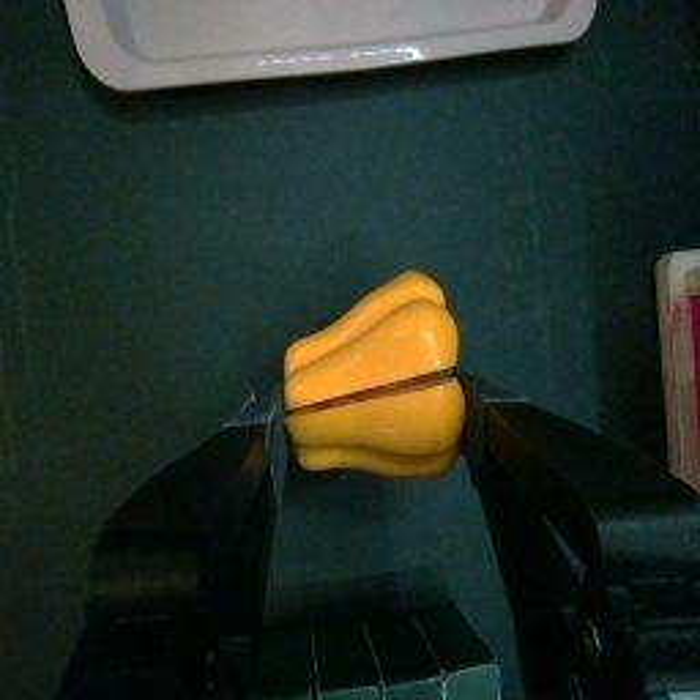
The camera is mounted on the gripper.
<question>Kindly provide the distance between the point at (594,570) and the squash at (373,381).</question>
<answer>Roughly 6.5 cm in a straight line.</answer>
<question>Distance between the point at (646,575) and the point at (198,179) please</question>
<answer>They're about 16.4 cm apart.</answer>
<question>Can you tell me whether the point at (611,619) or the squash at (373,381) is closer to the camera?</question>
<answer>Closer: the point at (611,619)</answer>
<question>Between the point at (116,198) and the point at (646,575), which is nearer the lens?</question>
<answer>The point at (646,575) is closer.</answer>
